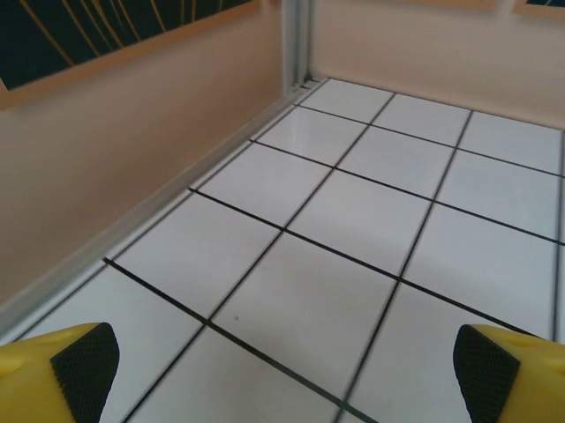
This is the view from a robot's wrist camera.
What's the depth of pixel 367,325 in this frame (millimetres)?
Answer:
231 mm from the camera.
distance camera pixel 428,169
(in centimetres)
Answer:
35 cm, roughly.
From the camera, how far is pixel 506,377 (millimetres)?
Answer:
Its depth is about 73 mm.
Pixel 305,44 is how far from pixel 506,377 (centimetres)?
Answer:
~54 cm
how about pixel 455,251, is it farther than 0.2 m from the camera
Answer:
yep
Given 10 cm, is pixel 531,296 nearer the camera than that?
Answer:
nope
